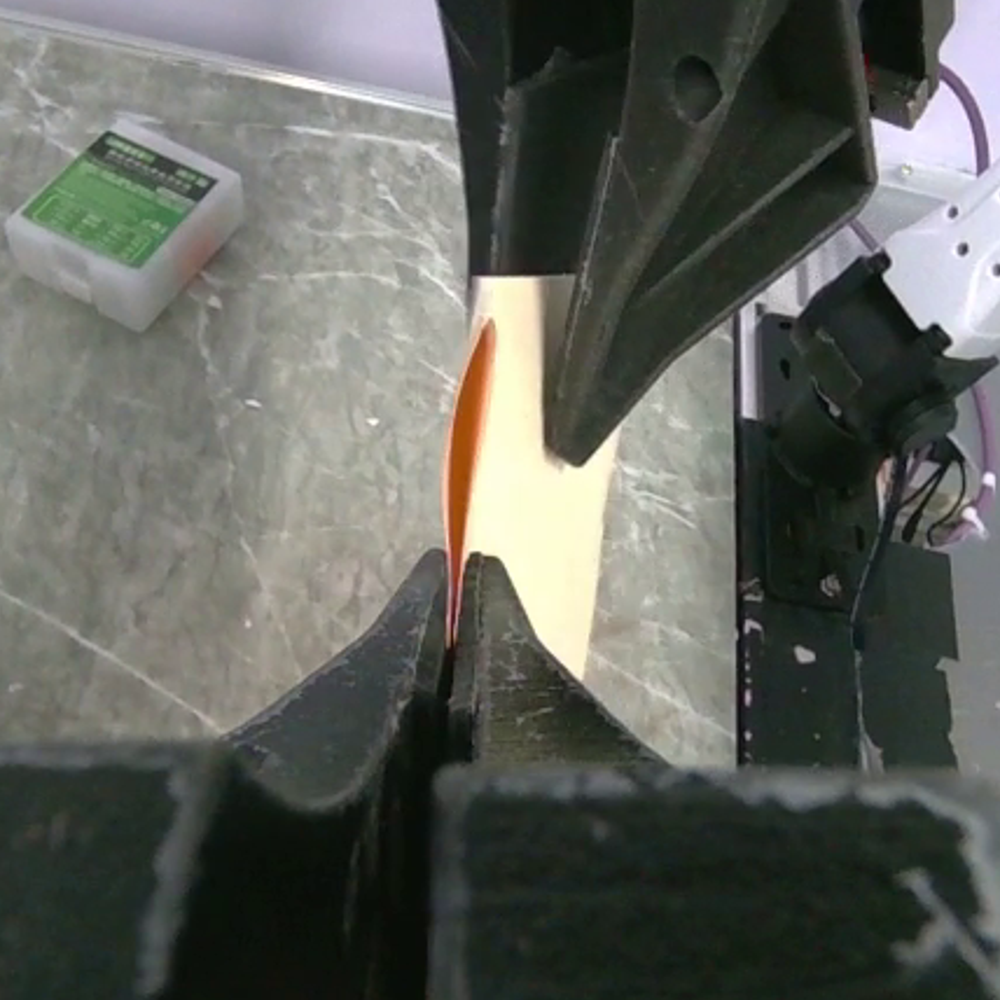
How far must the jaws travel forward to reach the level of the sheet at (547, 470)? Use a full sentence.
Projected onto the approach axis, the distance from the fingertips to the sheet at (547, 470) comes to 3.7 centimeters.
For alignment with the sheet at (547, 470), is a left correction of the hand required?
no
